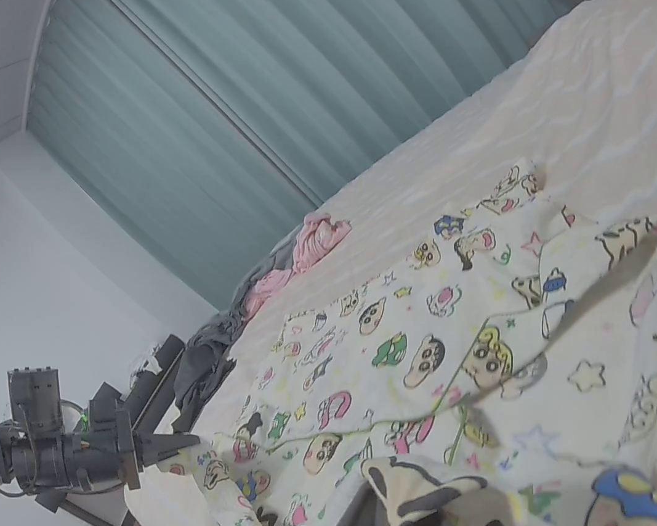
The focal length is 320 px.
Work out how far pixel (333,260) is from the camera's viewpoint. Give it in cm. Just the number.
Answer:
74.5
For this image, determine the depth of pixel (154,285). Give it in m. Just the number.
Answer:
2.604
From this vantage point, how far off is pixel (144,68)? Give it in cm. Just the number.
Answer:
171.1
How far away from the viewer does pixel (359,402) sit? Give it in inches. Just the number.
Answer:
11.2
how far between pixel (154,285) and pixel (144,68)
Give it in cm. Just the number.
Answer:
164.9
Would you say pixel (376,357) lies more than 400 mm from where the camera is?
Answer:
No.
